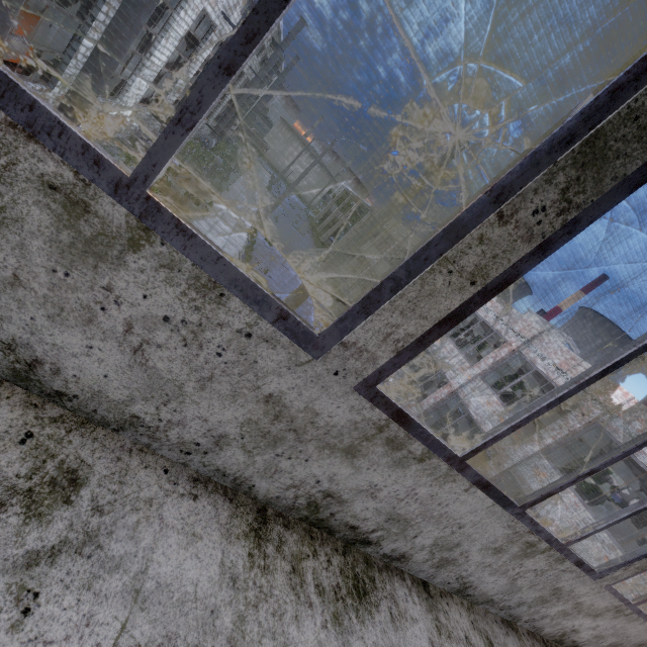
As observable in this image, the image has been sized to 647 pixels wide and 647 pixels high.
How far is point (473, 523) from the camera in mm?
1945

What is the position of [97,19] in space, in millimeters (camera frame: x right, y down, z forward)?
(-6384, -8584, 9141)

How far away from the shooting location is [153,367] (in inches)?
46.1

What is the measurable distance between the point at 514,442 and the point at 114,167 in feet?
51.2

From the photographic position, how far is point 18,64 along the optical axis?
12.0 meters

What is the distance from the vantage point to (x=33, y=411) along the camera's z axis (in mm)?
1140

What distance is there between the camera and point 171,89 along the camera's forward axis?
56.1 ft

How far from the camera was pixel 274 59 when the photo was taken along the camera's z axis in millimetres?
26891

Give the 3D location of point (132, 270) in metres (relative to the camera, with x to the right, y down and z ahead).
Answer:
(-0.58, -0.16, 0.99)

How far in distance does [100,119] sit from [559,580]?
60.8 ft

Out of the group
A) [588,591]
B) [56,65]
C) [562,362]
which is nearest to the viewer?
[588,591]

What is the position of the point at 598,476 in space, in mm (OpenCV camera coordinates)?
(30257, 16822, 35531)

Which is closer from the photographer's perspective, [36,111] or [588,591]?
[36,111]

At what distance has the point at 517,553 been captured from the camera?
220 centimetres

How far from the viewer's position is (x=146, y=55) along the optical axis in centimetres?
1290

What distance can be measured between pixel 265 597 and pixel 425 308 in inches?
52.5

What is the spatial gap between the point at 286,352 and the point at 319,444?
0.53 meters

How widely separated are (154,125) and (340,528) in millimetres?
23336

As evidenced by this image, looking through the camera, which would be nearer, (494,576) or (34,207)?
(34,207)

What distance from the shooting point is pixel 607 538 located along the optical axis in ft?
31.5

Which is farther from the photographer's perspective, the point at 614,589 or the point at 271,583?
the point at 614,589

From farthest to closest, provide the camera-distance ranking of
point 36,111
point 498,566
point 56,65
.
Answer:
1. point 56,65
2. point 498,566
3. point 36,111

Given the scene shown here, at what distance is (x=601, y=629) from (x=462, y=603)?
209 cm
